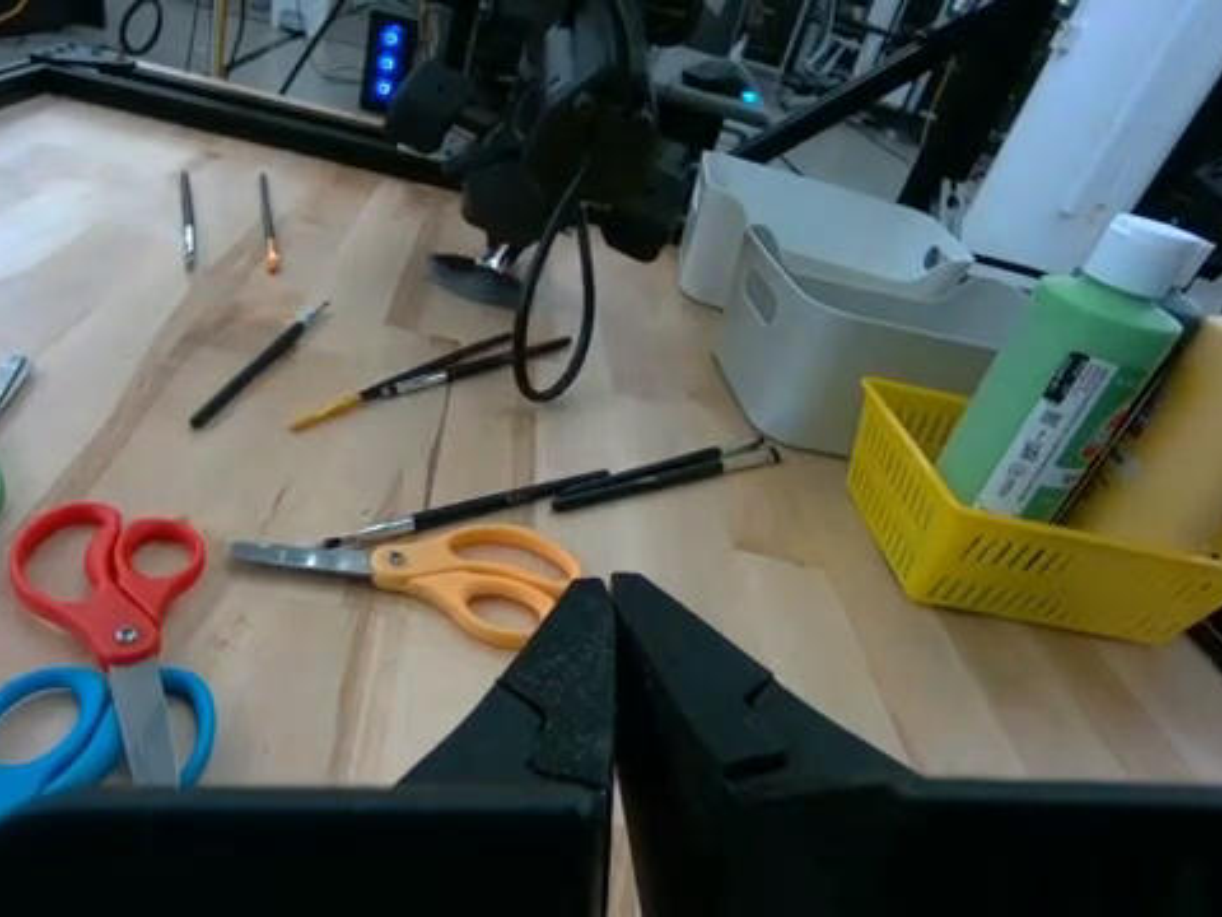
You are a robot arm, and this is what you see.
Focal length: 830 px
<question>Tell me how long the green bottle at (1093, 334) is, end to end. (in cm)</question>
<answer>~11.7 cm</answer>
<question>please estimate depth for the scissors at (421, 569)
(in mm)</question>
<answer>~291 mm</answer>
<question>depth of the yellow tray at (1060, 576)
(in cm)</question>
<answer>~33.3 cm</answer>
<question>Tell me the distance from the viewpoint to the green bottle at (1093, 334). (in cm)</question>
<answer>~29.5 cm</answer>
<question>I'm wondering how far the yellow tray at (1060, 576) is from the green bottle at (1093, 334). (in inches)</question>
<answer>~4.0 in</answer>
